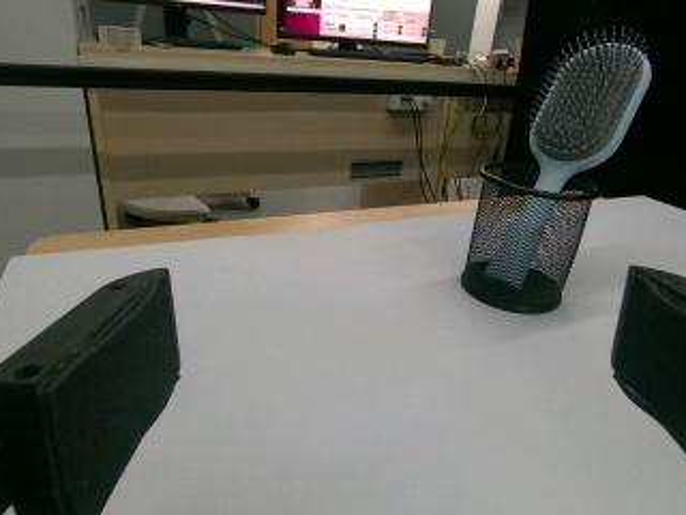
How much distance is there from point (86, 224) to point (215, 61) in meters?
0.587

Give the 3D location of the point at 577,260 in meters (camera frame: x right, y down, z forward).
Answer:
(0.232, 0.003, 0.459)

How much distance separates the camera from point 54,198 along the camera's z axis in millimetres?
1248

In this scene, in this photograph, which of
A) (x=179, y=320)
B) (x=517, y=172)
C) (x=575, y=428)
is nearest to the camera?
(x=575, y=428)

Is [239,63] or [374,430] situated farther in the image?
[239,63]

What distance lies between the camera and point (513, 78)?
163.0cm

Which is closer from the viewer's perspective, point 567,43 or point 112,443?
point 112,443

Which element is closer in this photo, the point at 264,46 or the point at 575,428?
the point at 575,428

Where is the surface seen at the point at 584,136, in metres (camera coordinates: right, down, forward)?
(0.184, -0.092, 0.352)

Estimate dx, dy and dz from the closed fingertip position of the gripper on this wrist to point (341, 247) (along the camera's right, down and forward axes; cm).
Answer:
(-1.1, -1.6, 33.3)

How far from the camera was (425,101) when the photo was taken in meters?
1.602

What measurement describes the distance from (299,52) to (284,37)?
0.105 m

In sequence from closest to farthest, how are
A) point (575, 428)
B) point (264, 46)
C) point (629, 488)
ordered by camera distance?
point (629, 488) < point (575, 428) < point (264, 46)

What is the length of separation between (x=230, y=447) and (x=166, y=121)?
1.282 m

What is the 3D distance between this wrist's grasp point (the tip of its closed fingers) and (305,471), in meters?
0.135

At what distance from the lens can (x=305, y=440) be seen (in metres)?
0.226

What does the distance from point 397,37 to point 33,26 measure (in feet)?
3.978

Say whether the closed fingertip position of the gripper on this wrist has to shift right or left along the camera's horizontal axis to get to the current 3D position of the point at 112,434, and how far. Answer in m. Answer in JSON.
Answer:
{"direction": "left", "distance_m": 0.045}

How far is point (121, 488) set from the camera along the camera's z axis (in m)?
0.193

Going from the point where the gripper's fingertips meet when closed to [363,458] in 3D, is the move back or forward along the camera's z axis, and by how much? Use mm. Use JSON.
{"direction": "forward", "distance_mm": 106}

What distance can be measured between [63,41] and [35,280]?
1.034 m

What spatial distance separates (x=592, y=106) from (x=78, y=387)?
1.284 feet

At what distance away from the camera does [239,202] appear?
2240 millimetres

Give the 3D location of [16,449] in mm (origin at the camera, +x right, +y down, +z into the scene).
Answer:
(-40, 23, 56)

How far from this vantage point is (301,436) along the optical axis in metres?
0.227

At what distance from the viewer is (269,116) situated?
1.437 m

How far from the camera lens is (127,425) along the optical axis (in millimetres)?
73
